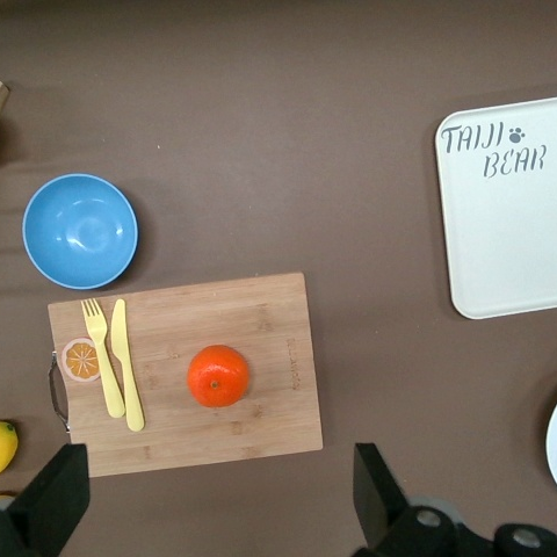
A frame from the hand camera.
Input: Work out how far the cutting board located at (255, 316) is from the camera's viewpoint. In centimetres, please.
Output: 57.5 centimetres from the camera.
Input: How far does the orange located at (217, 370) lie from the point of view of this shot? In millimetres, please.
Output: It's 524 millimetres away.
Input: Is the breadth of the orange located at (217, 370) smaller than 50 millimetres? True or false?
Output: false
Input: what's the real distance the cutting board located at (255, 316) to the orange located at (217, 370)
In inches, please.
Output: ~3.6 inches
